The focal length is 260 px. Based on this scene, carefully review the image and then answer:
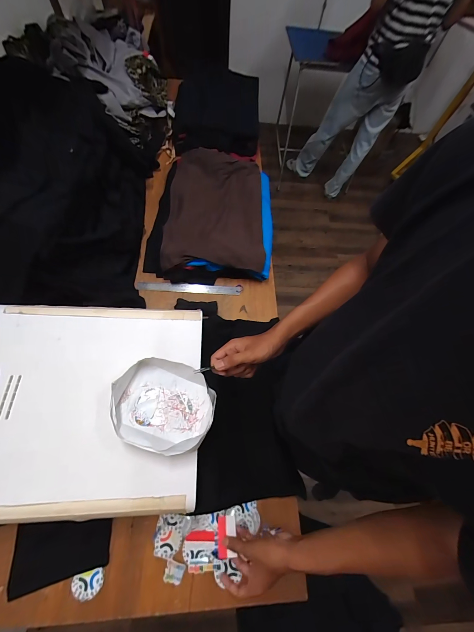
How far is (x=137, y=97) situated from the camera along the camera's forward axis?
94.6 cm

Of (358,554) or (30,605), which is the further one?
(30,605)

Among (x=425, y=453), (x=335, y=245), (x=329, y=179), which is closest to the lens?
(x=425, y=453)

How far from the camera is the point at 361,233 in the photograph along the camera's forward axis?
208.6 cm

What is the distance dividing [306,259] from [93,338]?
1639mm

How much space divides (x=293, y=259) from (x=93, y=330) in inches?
60.92

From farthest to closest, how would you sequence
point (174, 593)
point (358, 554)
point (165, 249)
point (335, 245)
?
point (335, 245) > point (165, 249) > point (174, 593) > point (358, 554)

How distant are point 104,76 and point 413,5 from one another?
57.44 inches

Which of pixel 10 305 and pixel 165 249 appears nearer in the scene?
pixel 10 305

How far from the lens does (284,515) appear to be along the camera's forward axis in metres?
0.599

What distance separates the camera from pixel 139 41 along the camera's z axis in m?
1.104

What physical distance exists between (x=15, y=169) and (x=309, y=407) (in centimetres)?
81.4

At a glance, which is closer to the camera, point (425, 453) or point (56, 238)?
point (425, 453)

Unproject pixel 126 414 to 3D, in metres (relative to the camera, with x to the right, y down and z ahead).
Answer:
(-0.216, 0.193, 0.499)

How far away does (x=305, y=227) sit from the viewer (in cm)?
204.0

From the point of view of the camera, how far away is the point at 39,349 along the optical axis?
1.778 ft

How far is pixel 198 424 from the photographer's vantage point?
20.21 inches

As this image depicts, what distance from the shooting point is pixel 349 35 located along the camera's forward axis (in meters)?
1.564

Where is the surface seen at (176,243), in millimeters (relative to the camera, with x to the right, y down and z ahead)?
(-187, -224, 788)

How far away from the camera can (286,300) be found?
1.724 metres

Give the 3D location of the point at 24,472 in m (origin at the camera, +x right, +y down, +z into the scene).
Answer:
(-0.376, 0.277, 0.454)

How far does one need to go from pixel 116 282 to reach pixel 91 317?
213mm

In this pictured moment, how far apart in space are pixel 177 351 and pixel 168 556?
1.433 feet
